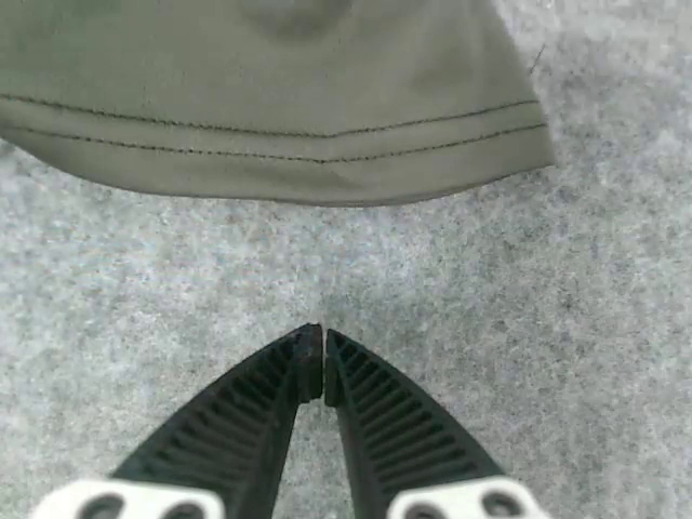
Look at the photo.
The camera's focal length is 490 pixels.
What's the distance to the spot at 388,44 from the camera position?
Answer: 13.0 centimetres
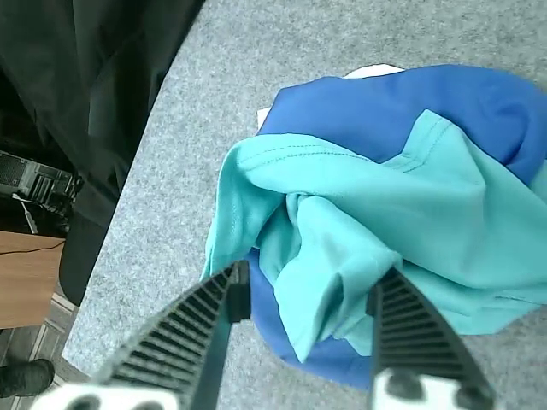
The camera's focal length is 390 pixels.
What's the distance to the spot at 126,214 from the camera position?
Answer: 42.2 centimetres
